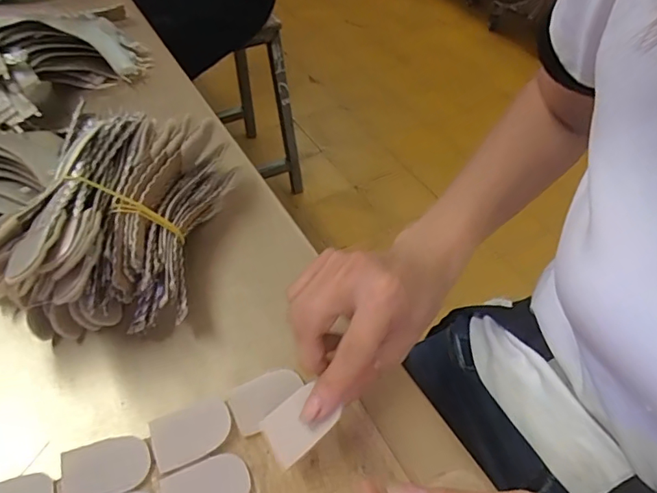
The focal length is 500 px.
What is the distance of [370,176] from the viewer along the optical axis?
60.73 inches

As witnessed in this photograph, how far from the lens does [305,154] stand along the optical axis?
1.60 meters

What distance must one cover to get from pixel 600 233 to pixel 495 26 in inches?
82.08

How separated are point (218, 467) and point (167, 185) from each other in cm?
20.7

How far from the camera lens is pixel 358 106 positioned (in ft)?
6.04

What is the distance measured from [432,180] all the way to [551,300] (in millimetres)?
1481

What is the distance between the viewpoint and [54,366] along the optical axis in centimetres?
32.8

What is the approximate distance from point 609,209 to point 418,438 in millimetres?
179

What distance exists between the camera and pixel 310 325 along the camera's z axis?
10.62 inches

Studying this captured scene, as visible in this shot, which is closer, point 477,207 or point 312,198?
point 477,207

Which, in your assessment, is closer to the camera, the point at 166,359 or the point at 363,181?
the point at 166,359

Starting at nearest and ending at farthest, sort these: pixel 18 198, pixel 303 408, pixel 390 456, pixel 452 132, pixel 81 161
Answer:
1. pixel 303 408
2. pixel 390 456
3. pixel 81 161
4. pixel 18 198
5. pixel 452 132

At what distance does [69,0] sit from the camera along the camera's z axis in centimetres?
67.0

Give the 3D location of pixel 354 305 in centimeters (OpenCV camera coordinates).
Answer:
(1.4, 3.2, 27.3)

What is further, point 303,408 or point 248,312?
point 248,312

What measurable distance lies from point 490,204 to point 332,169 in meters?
1.23

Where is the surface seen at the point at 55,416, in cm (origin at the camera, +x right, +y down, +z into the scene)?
(-16.8, 10.5, 30.3)

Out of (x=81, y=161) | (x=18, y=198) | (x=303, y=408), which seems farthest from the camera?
(x=18, y=198)

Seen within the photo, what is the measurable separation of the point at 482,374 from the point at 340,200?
112.6cm

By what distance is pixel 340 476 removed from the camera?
11.40 inches

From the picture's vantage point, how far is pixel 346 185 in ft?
5.00

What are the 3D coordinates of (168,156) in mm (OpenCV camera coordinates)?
(-118, -67, 366)

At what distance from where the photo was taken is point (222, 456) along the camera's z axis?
0.29 meters
